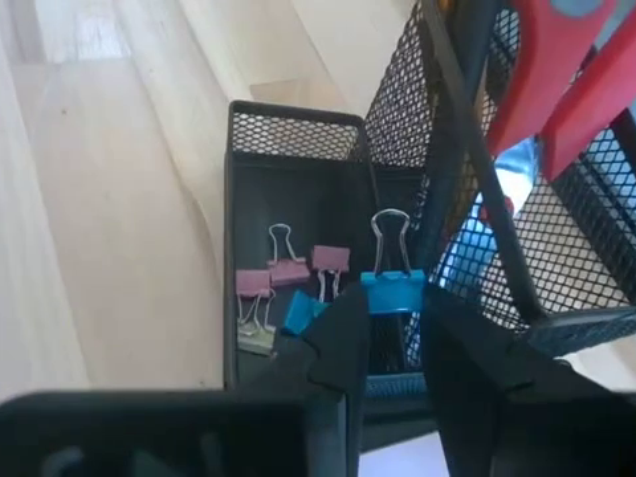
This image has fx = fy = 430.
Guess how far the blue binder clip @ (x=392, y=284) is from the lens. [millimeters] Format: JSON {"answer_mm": 108}
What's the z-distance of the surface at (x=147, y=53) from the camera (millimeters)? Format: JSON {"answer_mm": 214}
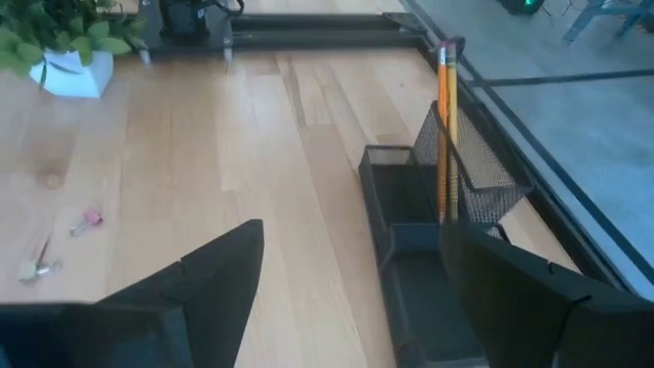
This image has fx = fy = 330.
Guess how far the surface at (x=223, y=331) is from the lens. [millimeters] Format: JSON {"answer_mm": 75}
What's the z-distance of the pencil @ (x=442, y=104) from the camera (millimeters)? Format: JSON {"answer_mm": 294}
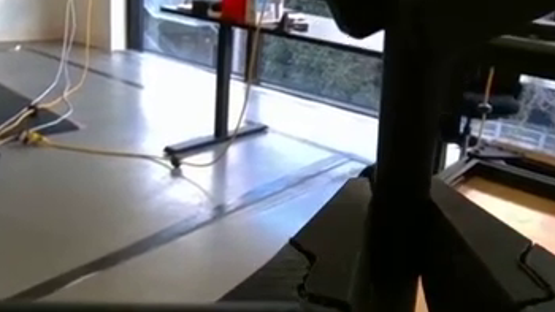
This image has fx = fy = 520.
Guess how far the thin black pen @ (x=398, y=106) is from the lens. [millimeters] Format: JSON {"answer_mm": 84}
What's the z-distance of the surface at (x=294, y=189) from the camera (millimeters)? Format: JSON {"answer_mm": 2581}
